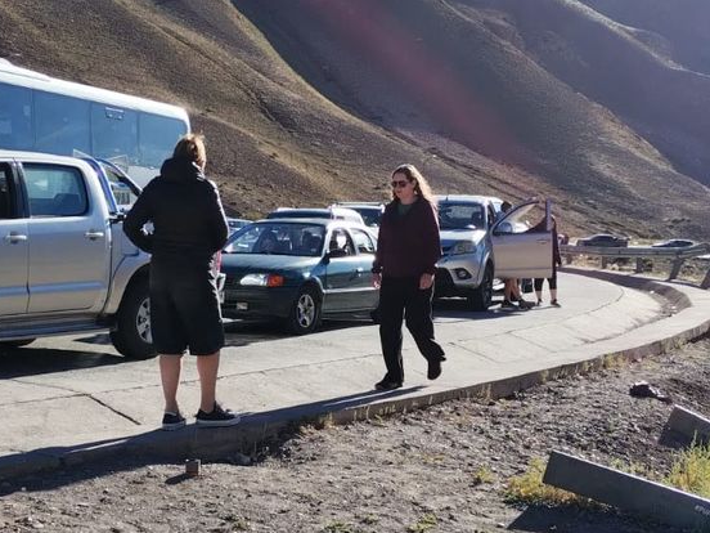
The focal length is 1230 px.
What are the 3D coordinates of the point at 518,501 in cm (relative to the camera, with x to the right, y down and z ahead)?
(96, 137, 722)

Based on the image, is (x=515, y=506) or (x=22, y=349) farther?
(x=22, y=349)

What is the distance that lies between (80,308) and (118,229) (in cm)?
80

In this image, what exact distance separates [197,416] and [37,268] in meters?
2.67

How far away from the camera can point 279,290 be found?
48.8 ft

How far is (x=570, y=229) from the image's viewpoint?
7815 cm

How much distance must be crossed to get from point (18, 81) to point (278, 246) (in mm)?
6141

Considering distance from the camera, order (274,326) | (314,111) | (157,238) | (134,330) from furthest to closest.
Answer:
(314,111)
(274,326)
(134,330)
(157,238)

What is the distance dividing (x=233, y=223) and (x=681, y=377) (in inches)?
304

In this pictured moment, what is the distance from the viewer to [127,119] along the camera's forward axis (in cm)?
2171

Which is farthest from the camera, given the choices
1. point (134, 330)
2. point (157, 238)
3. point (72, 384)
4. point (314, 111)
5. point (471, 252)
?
point (314, 111)

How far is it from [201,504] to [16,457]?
3.78 ft

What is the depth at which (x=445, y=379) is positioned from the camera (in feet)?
36.0

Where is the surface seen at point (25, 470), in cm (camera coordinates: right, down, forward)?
(-182, 113, 677)

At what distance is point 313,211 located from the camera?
73.1ft

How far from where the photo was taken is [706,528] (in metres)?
6.65

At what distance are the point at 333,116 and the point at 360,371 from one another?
68242 mm

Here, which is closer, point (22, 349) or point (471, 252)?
point (22, 349)

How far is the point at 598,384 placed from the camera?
12313 millimetres

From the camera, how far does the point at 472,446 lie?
8.80 meters

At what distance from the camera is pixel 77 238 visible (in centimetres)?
1033

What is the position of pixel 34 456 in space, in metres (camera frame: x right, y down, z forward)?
(-1.80, 1.07, 6.88)

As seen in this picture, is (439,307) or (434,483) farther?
(439,307)
